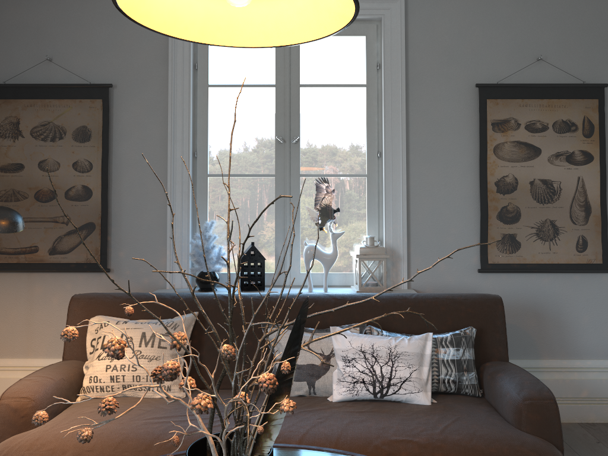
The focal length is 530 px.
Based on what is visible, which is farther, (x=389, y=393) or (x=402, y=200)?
(x=402, y=200)

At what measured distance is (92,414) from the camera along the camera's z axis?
6.99ft

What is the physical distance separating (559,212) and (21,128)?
325cm

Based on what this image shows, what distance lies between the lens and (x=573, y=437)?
291 cm

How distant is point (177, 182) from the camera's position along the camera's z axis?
125 inches

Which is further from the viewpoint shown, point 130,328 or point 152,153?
point 152,153

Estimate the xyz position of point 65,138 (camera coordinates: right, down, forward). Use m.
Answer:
(-1.44, -0.52, 3.17)

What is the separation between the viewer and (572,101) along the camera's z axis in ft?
10.1

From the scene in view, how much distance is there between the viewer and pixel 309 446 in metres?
1.73

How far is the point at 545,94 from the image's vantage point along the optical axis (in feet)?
10.2

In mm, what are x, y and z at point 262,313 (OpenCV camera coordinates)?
(-206, 435, 2587)

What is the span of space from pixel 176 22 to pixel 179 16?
0.01 meters

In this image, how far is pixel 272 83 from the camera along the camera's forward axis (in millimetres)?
3211

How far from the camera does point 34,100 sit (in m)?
3.16

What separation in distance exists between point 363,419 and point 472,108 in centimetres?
197

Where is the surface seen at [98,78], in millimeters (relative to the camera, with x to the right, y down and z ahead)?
(-1246, -886, 3198)

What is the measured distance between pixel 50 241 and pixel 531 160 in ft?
9.56

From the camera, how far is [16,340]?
3.23m

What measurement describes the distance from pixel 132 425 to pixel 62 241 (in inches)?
61.3

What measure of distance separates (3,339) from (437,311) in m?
2.60

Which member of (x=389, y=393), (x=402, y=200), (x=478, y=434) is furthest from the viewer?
(x=402, y=200)

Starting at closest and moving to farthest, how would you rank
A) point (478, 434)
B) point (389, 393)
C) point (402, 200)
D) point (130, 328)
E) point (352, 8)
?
1. point (352, 8)
2. point (478, 434)
3. point (389, 393)
4. point (130, 328)
5. point (402, 200)

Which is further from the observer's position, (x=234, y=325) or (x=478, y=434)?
(x=234, y=325)
